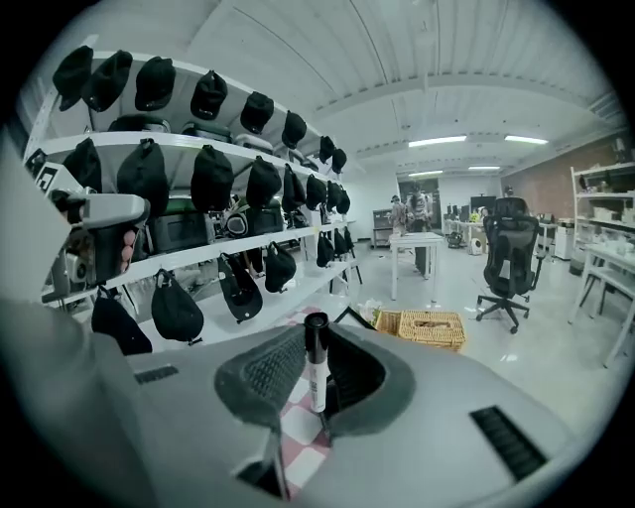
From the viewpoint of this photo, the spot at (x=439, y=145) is 2.7 meters away.
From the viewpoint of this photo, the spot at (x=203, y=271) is 2.5 meters away.
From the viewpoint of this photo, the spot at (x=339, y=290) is 2.2 meters away.
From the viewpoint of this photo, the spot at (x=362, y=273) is 2.8 meters away.
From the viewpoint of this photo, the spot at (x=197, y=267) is 2.4 meters away.
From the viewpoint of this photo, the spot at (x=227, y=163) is 0.4 meters away.
